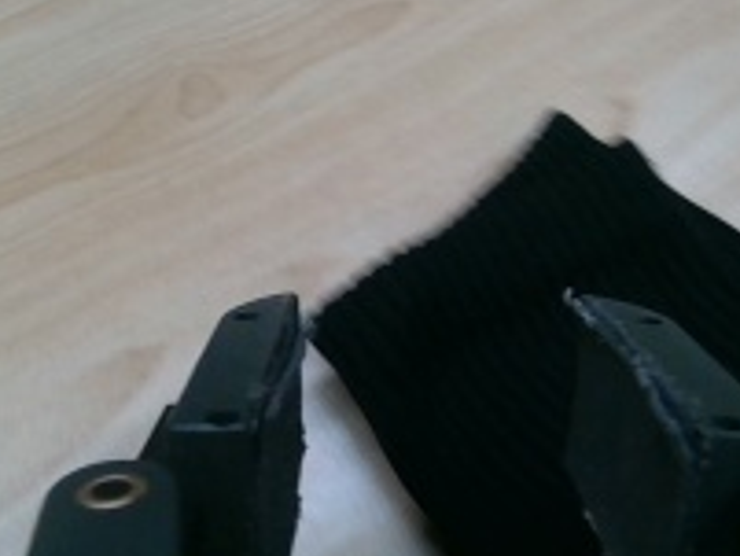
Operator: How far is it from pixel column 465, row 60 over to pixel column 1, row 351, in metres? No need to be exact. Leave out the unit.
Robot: 0.12
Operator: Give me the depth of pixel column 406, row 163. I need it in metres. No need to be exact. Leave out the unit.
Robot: 0.18
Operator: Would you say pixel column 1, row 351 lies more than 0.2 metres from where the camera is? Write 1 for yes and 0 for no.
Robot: 0
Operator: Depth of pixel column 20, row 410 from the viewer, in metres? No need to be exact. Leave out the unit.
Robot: 0.15
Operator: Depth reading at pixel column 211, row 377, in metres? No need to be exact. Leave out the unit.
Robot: 0.08
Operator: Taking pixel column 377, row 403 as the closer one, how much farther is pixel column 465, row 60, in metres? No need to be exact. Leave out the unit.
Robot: 0.07
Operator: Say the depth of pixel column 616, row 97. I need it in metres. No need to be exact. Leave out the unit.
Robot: 0.19
